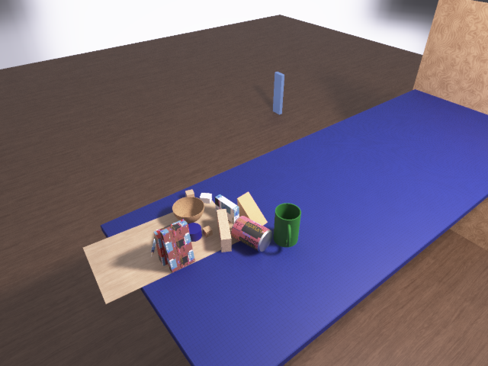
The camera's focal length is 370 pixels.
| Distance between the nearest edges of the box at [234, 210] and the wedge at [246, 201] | 1.4 cm |
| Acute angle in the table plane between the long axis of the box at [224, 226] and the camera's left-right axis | 81° |
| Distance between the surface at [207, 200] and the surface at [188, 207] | 7.4 cm |
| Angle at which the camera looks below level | 37° |
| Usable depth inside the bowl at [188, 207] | 4.9 cm |
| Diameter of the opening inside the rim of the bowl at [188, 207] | 10.2 cm |
